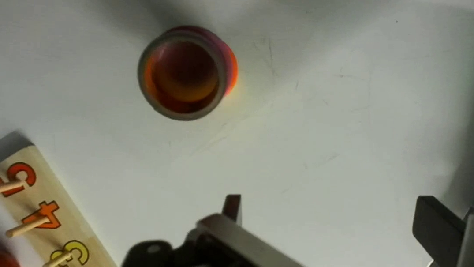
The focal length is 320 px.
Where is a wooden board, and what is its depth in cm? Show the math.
Location: (40, 199)
Opposite edges: (34, 248), (82, 215)
Span in pixels = sqrt((82 - 34)^2 + (248 - 215)^2) = 58 px
Actual span: about 5.6 cm
Distance = focal length * actual span / span in pixels = 320 * 5.6 / 58 = 30.9 cm
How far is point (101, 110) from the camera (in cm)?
30.8
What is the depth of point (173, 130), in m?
0.307
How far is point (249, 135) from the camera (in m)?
0.305
